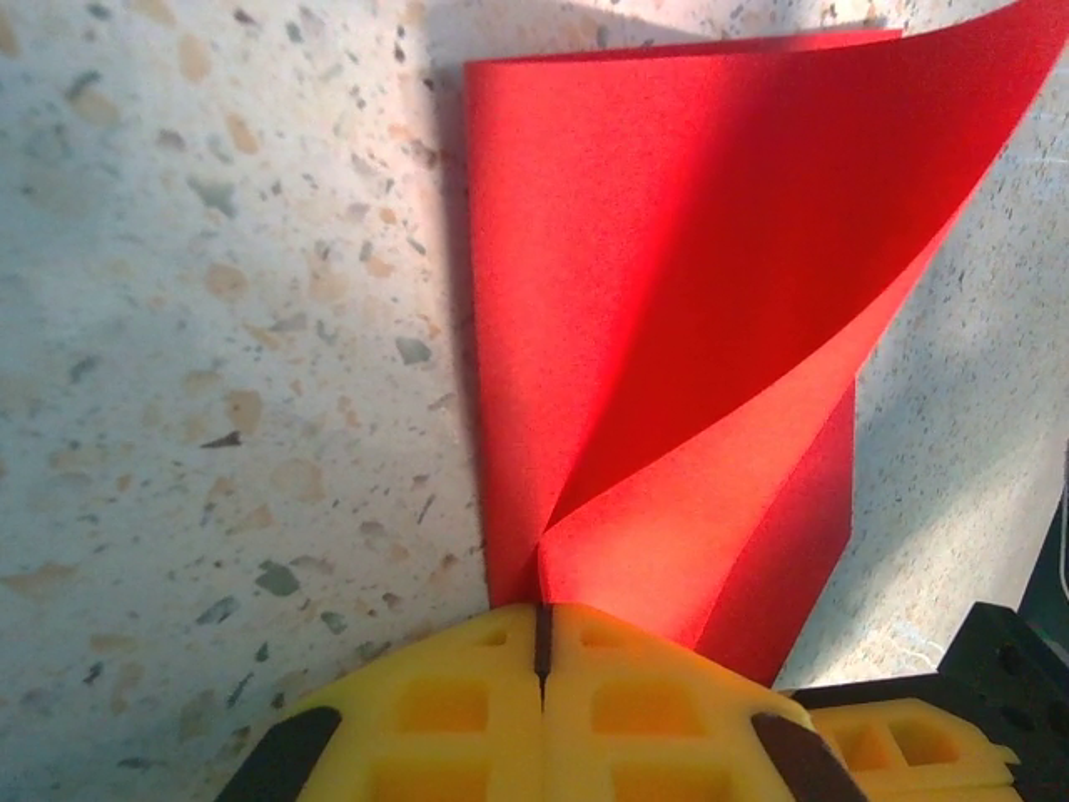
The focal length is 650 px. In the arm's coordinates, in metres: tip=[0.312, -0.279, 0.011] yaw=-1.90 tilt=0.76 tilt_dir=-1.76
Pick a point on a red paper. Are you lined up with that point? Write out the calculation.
Red paper: pixel (707, 221)
Going straight down, the gripper lands at: (532, 631)
Gap right in the picture ≈ 0.025 m
Gap up in the picture ≈ 0.056 m
Picture right, in the arm's axes = (cos(yaw), sin(yaw)) = (cos(-1.90), sin(-1.90)) = (-0.323, -0.946)
Picture up, in the arm's axes = (-sin(yaw), cos(yaw)) = (0.946, -0.323)
Move = gap right × picture right + gap up × picture up = 0.025 × (-0.323, -0.946) + 0.056 × (0.946, -0.323) = (0.045, -0.042) m
Target = tip + move = (0.312, -0.279) + (0.045, -0.042) = (0.357, -0.321) m
Distance to move = √(0.045² + (-0.042)²) = 0.062 m
Lined up (within 0.02 m)? 0.062 ≥ 0.02, so no
